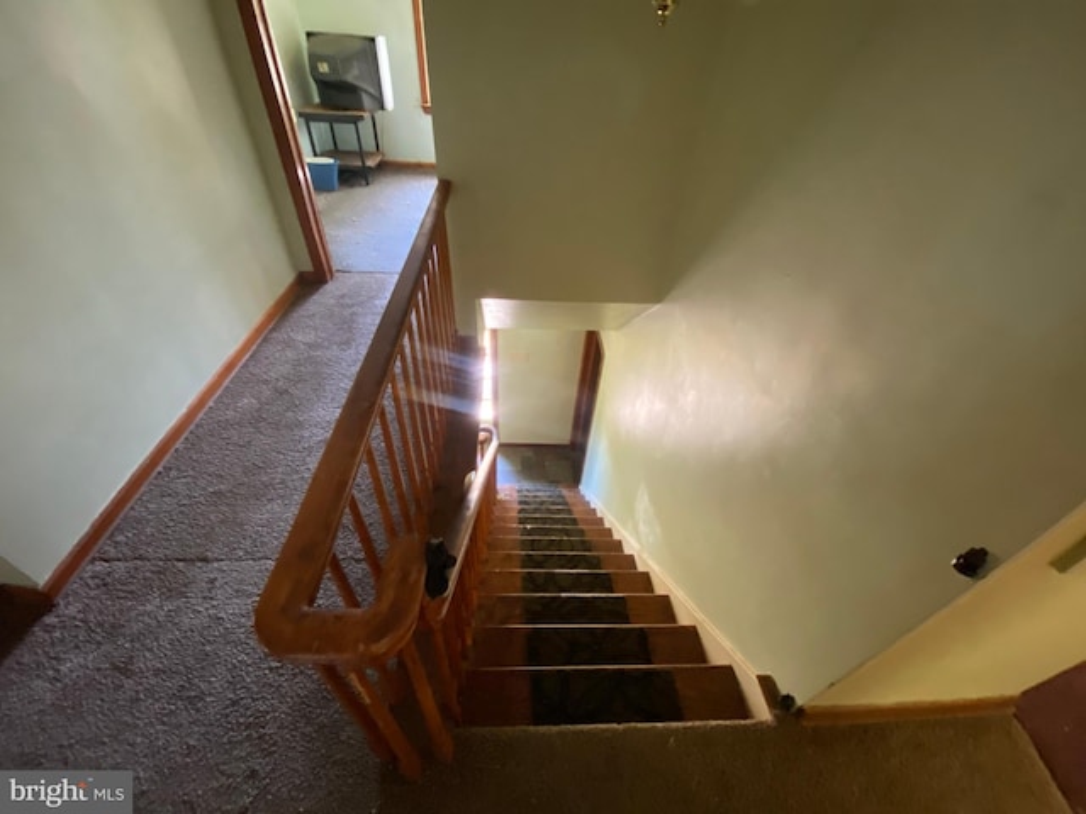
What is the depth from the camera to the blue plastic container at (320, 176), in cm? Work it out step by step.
Edge pixels: (322, 156), (322, 192)
Physical span across the view ≈ 30.9 cm
Apparent span = 192 − 156 = 36 px
Focal length ≈ 460 px
Distance = focal length × physical span / apparent span = 460 × 30.9 / 36 = 394.8 cm
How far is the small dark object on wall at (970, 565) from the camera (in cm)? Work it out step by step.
Edge pixels: (951, 562), (988, 562)
Physical span across the view ≈ 6.5 cm
Apparent span = 988 − 951 = 37 px
Distance = focal length × physical span / apparent span = 460 × 6.5 / 37 = 80.8 cm
